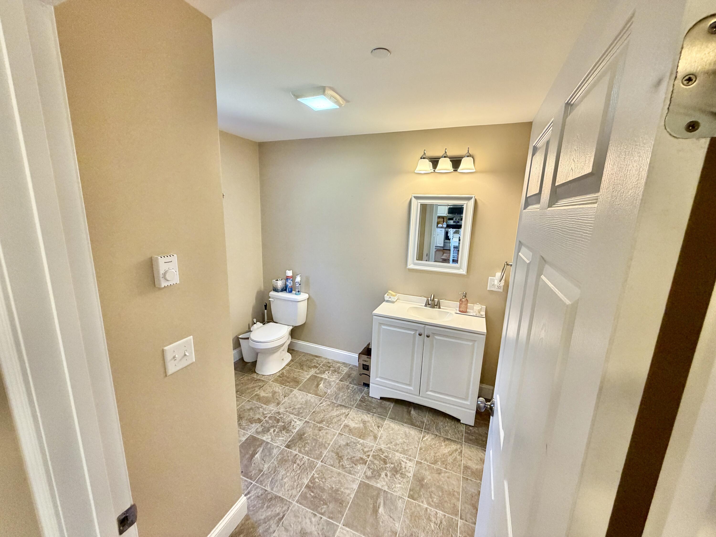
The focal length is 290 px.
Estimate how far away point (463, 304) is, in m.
2.549
